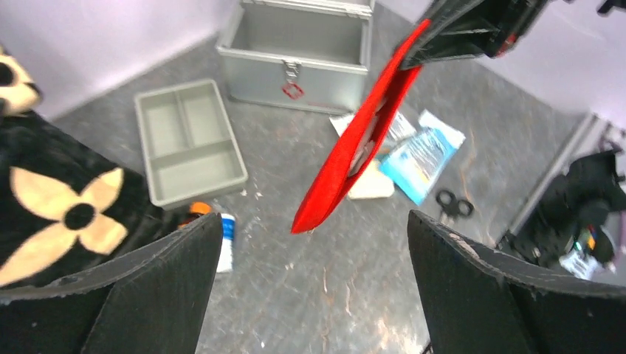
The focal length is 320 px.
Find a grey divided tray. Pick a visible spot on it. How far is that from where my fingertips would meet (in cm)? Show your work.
Where the fingertips would meet: at (313, 218), depth ~ 14.9 cm
Grey divided tray: at (196, 171), depth ~ 53.3 cm
Ahead = object depth - fingertip depth = 53.3 - 14.9 = 38.4 cm
Right of the fingertips ~ -20.1 cm
Down from the fingertips ~ -3.0 cm
Distance = sqrt(ahead**2 + right**2 + down**2) = sqrt(38.4**2 + (-20.1)**2 + (-3.0)**2) = 43.4 cm
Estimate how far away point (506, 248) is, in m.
0.51
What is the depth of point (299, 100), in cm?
60.0
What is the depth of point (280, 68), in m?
0.53
